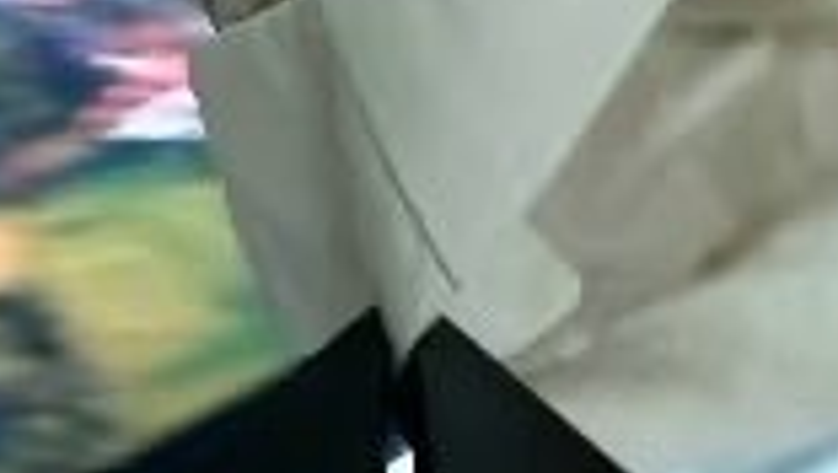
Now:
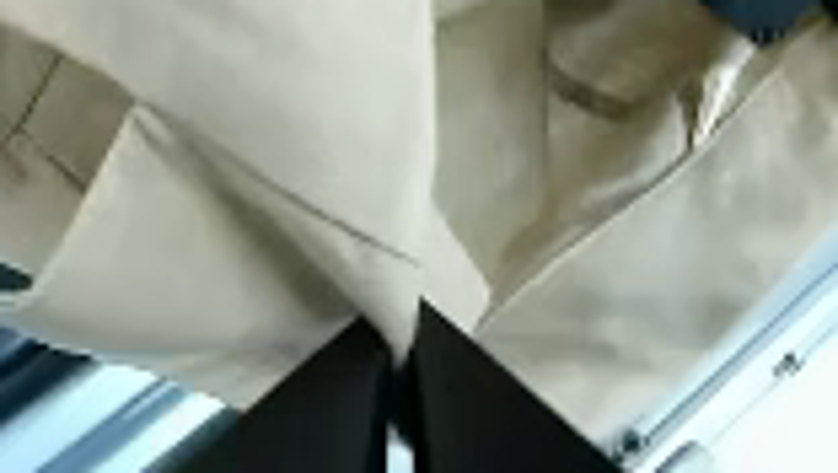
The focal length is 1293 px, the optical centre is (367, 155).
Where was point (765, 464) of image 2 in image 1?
out of view
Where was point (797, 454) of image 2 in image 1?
out of view
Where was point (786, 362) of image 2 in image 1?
out of view
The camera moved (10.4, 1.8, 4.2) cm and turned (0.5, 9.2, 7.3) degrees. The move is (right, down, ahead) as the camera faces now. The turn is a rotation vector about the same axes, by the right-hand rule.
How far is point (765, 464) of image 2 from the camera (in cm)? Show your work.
Same point in image 1: out of view, so can't triangulate
Estimated depth: about 38.6 cm
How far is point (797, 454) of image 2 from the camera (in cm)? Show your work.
Same point in image 1: out of view, so can't triangulate
Estimated depth: about 39.4 cm
